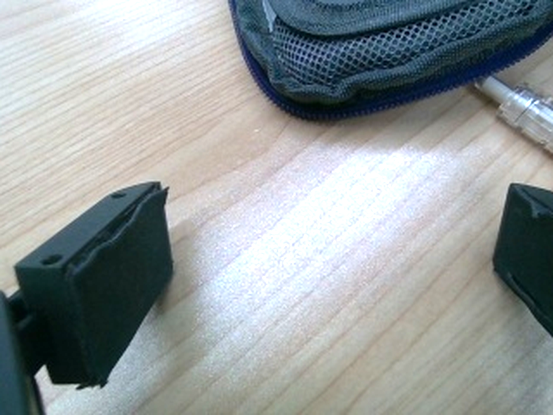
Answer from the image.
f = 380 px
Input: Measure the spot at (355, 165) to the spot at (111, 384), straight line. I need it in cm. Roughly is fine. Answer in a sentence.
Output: It's about 8 centimeters.
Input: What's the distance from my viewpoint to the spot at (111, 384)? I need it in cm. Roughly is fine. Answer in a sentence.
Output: I'd estimate 9 centimeters.
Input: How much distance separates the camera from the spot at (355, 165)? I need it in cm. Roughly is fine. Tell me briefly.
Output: Close to 11 centimeters.
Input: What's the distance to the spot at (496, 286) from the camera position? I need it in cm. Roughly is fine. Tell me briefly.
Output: Close to 9 centimeters.
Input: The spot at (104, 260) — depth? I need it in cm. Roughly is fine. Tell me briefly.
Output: Roughly 7 centimeters.
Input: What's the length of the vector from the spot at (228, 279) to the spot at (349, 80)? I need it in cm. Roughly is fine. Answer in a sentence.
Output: My estimate is 6 centimeters.
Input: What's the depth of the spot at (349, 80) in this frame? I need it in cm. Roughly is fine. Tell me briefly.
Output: Roughly 10 centimeters from the viewpoint.
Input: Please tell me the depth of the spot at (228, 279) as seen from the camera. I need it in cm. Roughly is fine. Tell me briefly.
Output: Looks like 10 centimeters.
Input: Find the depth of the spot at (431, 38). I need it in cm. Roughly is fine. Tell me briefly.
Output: Roughly 10 centimeters.
